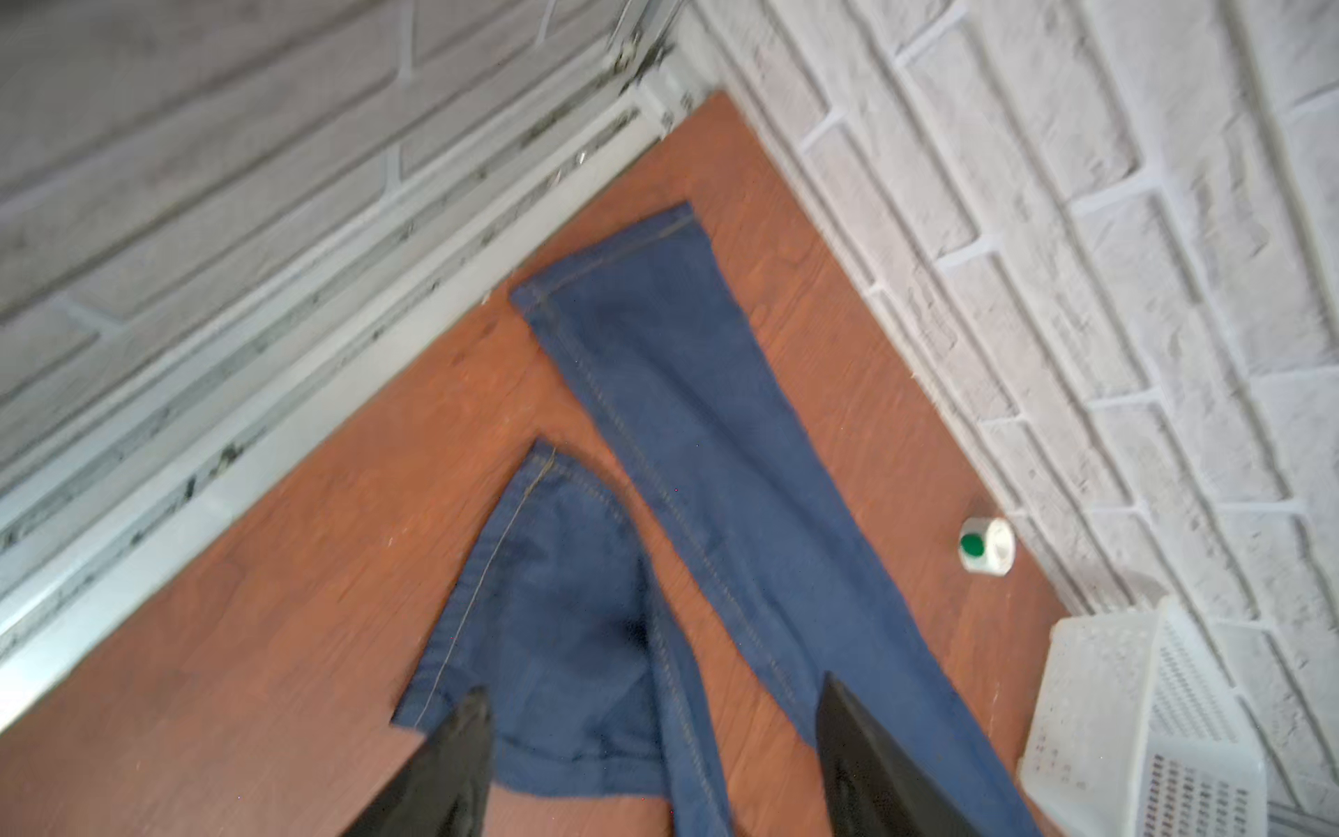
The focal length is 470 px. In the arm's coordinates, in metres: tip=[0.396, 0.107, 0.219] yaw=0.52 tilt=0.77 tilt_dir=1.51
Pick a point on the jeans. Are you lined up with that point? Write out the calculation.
Jeans: pixel (639, 323)
Where the gripper would land if it went straight down: (486, 582)
Offset right in the image ~ 0.098 m
Offset up in the image ~ 0.163 m
Image right, in the arm's axes = (cos(yaw), sin(yaw)) = (cos(0.52), sin(0.52)) = (0.868, 0.497)
Image up, in the arm's axes = (-sin(yaw), cos(yaw)) = (-0.497, 0.868)
Move = offset right * image right + offset up * image up = 0.098 * (0.868, 0.497) + 0.163 * (-0.497, 0.868) = (0.004, 0.190) m
New position = tip + move = (0.396, 0.107) + (0.004, 0.190) = (0.400, 0.297) m
Length of the move = sqrt(0.004**2 + 0.190**2) = 0.190 m
Lined up (within 0.02 m)? 0.190 >= 0.02, so no
